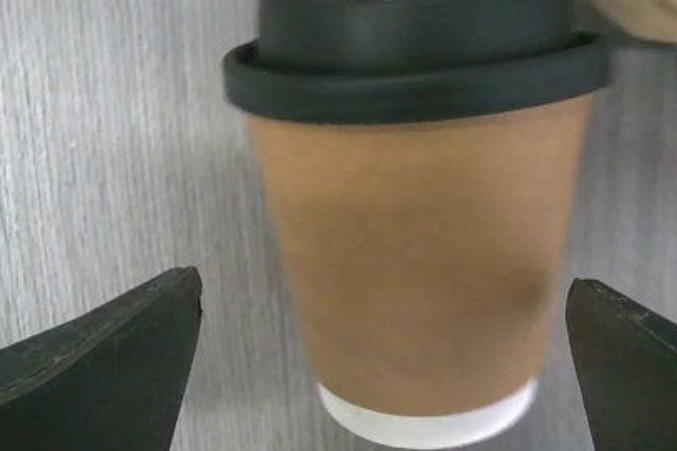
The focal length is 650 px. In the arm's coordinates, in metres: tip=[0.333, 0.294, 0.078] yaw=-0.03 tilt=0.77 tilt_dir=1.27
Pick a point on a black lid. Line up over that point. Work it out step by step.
Black lid: at (340, 55)
Spot straight below the gripper: (379, 292)
Error right in the image: about -0.014 m
Error up in the image: about 0.051 m
Image right, in the arm's axes = (cos(yaw), sin(yaw)) = (cos(-0.03), sin(-0.03)) = (1.000, -0.030)
Image up, in the arm's axes = (-sin(yaw), cos(yaw)) = (0.030, 1.000)
Move = error right * image right + error up * image up = -0.014 * (1.000, -0.030) + 0.051 * (0.030, 1.000) = (-0.012, 0.051) m
Goal = tip + move = (0.333, 0.294) + (-0.012, 0.051) = (0.321, 0.345) m
Length of the move = sqrt((-0.012)^2 + 0.051^2) = 0.052 m
Already lined up (within 0.02 m)? 0.052 >= 0.02, so no
